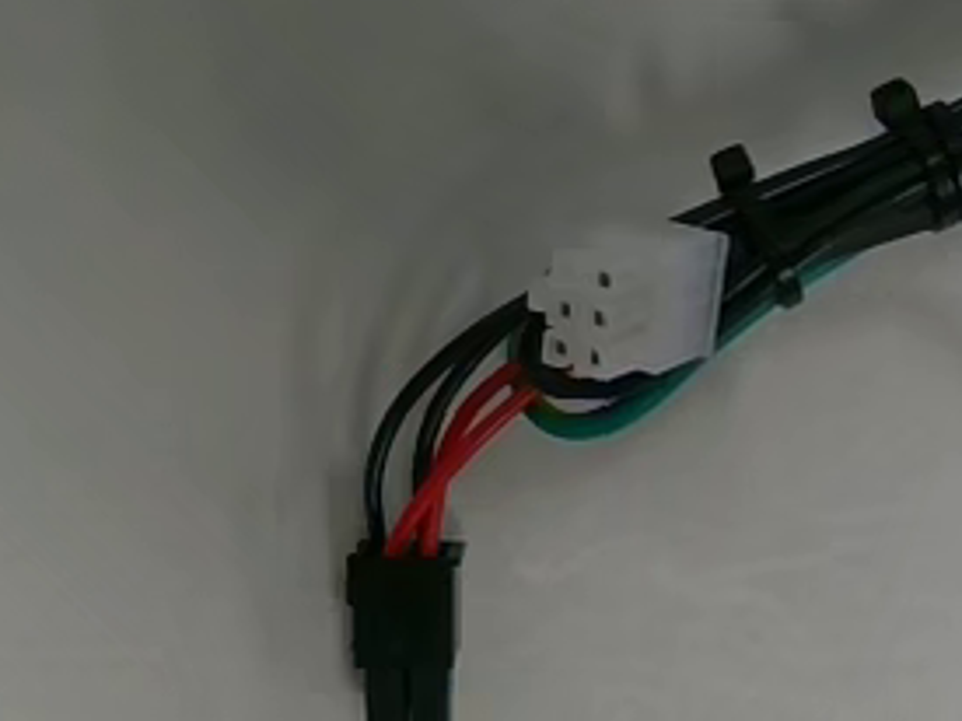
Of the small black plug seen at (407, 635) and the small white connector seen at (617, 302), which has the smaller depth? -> The small white connector, it seems.
